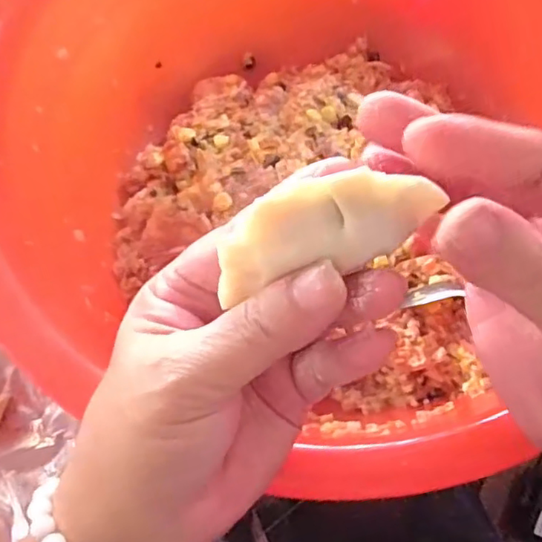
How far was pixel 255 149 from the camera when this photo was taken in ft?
1.24

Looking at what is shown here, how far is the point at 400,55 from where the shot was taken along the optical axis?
0.47 metres

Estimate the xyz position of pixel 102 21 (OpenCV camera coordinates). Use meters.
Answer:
(-0.110, -0.164, 0.407)

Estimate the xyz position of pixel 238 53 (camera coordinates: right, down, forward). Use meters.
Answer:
(-0.023, -0.171, 0.474)

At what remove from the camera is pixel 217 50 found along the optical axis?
1.531ft

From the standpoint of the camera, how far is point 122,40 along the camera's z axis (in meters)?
0.42

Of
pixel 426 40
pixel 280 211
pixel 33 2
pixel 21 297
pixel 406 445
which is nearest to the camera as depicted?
pixel 280 211

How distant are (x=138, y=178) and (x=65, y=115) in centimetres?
6.0

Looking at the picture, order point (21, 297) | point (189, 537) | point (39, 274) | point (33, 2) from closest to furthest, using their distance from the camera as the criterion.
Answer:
point (189, 537), point (21, 297), point (39, 274), point (33, 2)

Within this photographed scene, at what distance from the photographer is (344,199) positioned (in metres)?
0.16

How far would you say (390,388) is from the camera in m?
0.34

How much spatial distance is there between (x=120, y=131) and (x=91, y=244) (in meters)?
0.10

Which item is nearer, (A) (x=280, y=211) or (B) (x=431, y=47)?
(A) (x=280, y=211)

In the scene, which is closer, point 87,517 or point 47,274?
point 87,517

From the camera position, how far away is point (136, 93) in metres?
0.44

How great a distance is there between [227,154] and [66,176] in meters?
0.10

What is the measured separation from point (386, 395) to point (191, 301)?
0.620 feet

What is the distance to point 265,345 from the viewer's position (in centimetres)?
16.4

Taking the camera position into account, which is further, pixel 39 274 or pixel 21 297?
pixel 39 274

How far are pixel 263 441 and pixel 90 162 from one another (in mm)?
272

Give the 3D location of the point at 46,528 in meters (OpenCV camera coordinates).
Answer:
(-0.071, 0.084, 0.181)

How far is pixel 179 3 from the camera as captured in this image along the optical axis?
0.43 m

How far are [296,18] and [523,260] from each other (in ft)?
1.24
